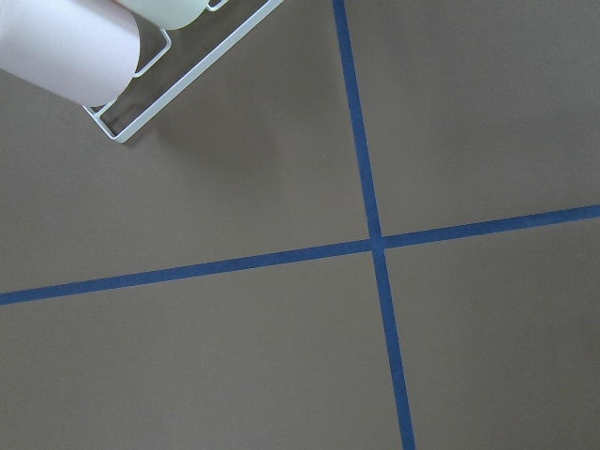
Comparing the spot at pixel (163,226) with the spot at pixel (25,22), the nearer to the camera is the spot at pixel (25,22).
Comparing the spot at pixel (161,279) with the spot at pixel (92,50), the nearer to the camera is the spot at pixel (92,50).
The spot at pixel (351,397) appears at a camera distance of 35 centimetres.
Going straight from the spot at pixel (163,226) to the spot at pixel (92,50) covers 15 centimetres.
Relative to the camera, the spot at pixel (388,172) sits at a depth of 36 centimetres.
